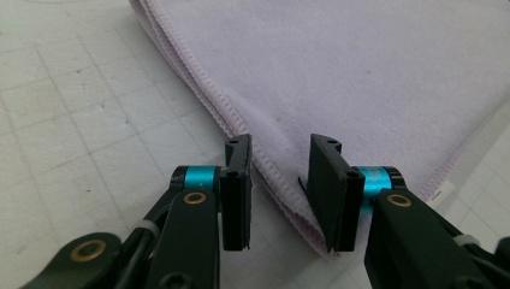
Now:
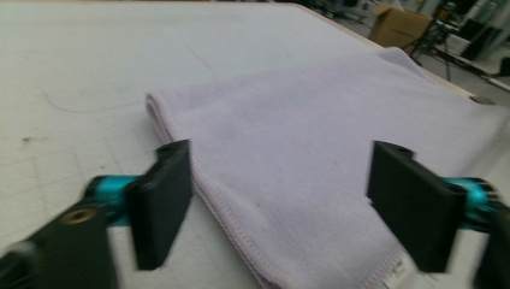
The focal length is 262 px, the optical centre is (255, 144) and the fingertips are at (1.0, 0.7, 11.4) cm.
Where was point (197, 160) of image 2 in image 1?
[200, 63]
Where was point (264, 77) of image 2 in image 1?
out of view
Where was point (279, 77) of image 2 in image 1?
out of view
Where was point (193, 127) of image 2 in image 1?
[191, 22]
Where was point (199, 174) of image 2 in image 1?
[203, 79]
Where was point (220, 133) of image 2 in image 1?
[227, 30]
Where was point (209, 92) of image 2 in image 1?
out of view
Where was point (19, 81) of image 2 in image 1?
out of view
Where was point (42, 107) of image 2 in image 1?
out of view
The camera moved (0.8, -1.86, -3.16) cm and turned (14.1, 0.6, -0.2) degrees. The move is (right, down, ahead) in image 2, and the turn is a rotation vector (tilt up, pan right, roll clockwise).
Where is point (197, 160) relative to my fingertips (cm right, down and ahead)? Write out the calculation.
In image 1: (200, 63)
Lens distortion: small
With the camera's turn undone = (200, 63) rotated by (-14.1, -0.6, 0.2) degrees = (200, 130)
Parallax in y = 130 - 160 = -30 px
Pixels from centre = 130 - 144 = -14 px
Depth = (focal length * move down - pixels from centre * move ahead) / parallax = (262 * (-1.86) - (-14) * (-3.16)) / (-30) = (-487.32 - 44.24) / (-30) = -531.56 / (-30) = 17.7 cm
Right of the camera = (x - centre x) * depth / focal length = (197 - 255) * 17.7 / 262 = -3.9 cm
Down from the camera = (y - centre y) * depth / focal length = (160 - 144) * 17.7 / 262 = 1.1 cm
Offset = (right, down, depth) - fingertips = (-3.9, 1.1, 17.7) - (1.0, 0.7, 11.4) = (-4.9, 0.4, 6.3) cm
Between the fingers? no
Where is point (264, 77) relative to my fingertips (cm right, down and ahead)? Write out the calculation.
In image 1: out of view, so can't triangulate
Depth by eye ~ 26.1 cm
Right of the camera = (x - centre x) * depth / focal length = (264 - 255) * 26.1 / 262 = 0.9 cm
Down from the camera = (y - centre y) * depth / focal length = (77 - 144) * 26.1 / 262 = -6.7 cm
Offset = (right, down, depth) - fingertips = (0.9, -6.7, 26.1) - (1.0, 0.7, 11.4) = (-0.1, -7.4, 14.7) cm
Between the fingers? no
